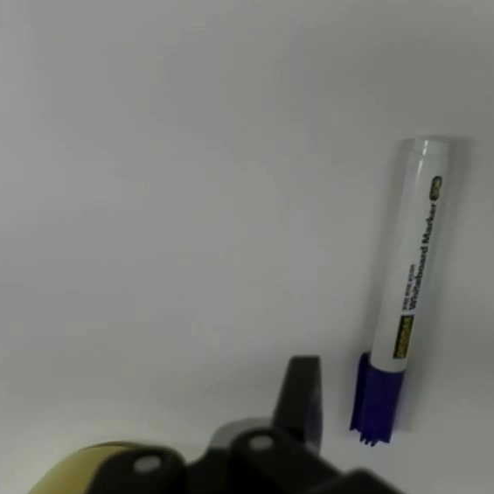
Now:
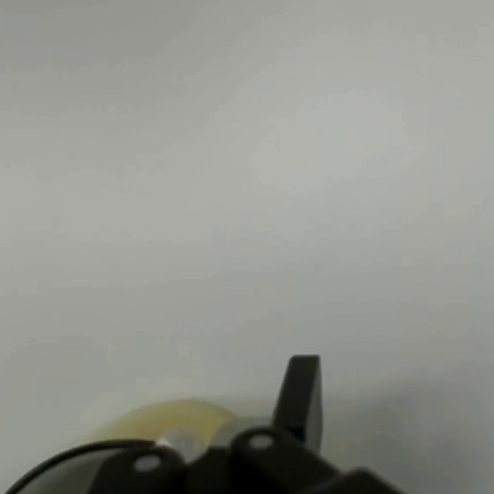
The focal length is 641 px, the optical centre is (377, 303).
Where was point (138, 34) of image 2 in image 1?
[53, 74]
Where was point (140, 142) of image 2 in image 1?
[65, 194]
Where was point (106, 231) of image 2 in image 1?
[38, 282]
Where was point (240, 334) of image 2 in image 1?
[178, 387]
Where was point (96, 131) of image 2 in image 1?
[18, 181]
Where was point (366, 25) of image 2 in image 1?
[317, 71]
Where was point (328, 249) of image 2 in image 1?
[267, 315]
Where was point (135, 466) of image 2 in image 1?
on the gripper
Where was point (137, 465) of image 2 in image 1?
on the gripper
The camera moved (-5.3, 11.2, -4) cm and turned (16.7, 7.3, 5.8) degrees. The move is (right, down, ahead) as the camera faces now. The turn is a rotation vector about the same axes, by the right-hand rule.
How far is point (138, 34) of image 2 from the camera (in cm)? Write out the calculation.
In image 1: (53, 74)
Lens distortion: small
Corrected for the turn = (53, 74) rotated by (-16.7, -7.3, -5.8) degrees = (-49, 298)
Parallax in y = 298 - 34 = 264 px
Pixels from centre = 298 - 303 = -5 px
Depth = (focal length * move down - pixels from centre * move ahead) / parallax = (641 * 11.2 - (-5) * (-4)) / 264 = (7179.2 - 20) / 264 = 7159.2 / 264 = 27.1 cm
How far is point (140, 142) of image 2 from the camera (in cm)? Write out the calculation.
In image 1: (65, 194)
Lens distortion: small
Corrected for the turn = (65, 194) rotated by (-16.7, -7.3, -5.8) degrees = (-44, 420)
Parallax in y = 420 - 142 = 278 px
Pixels from centre = 420 - 303 = 117 px
Depth = (focal length * move down - pixels from centre * move ahead) / parallax = (641 * 11.2 - 117 * (-4)) / 278 = (7179.2 - (-468)) / 278 = 7647.2 / 278 = 27.5 cm
